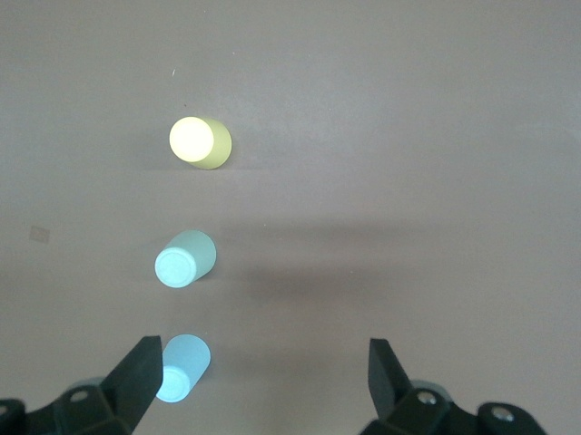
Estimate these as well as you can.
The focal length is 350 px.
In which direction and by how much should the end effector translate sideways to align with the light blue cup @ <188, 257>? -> Around 125 millimeters left.
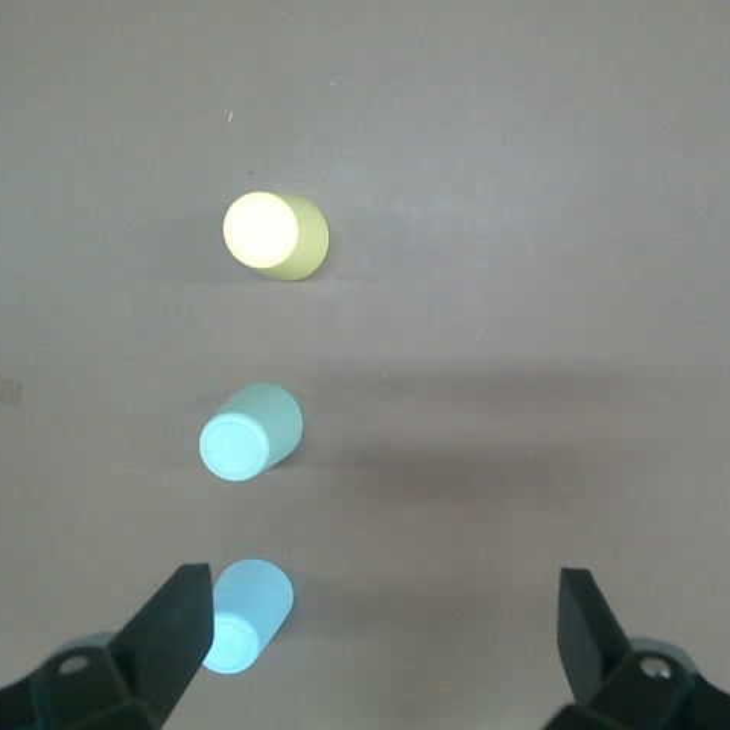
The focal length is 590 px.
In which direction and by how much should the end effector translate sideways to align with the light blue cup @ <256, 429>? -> Around 125 millimeters left.
